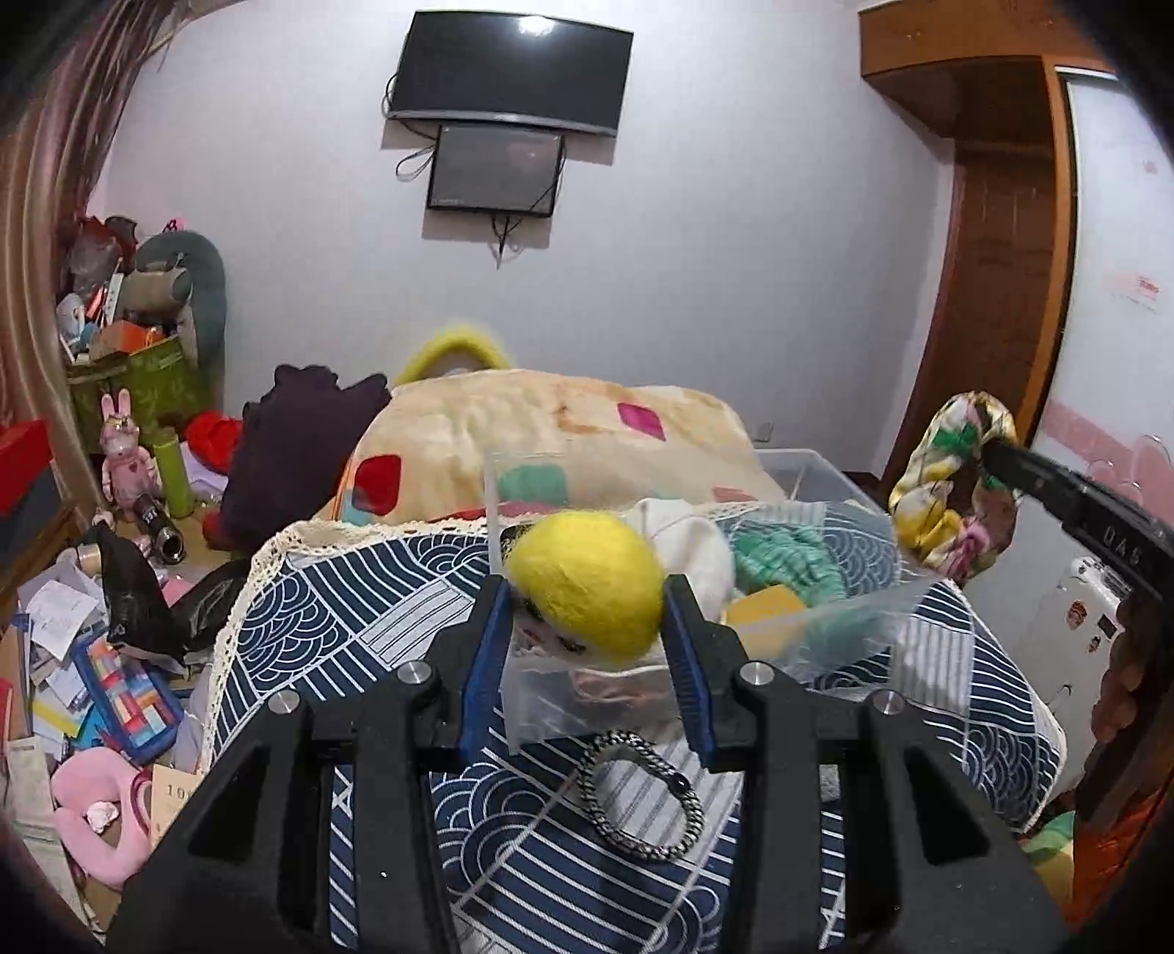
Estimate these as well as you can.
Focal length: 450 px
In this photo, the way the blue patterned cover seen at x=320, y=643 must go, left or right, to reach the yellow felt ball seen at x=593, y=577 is right.
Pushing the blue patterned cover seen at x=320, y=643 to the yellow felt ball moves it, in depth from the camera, closer
